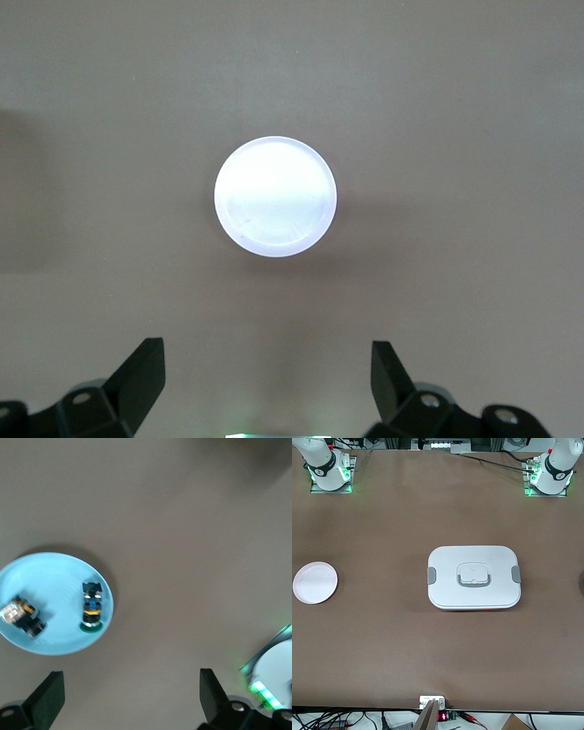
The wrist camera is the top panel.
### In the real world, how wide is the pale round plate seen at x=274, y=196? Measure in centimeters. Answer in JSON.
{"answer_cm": 18.7}

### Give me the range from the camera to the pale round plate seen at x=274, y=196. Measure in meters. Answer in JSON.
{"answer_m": 0.547}

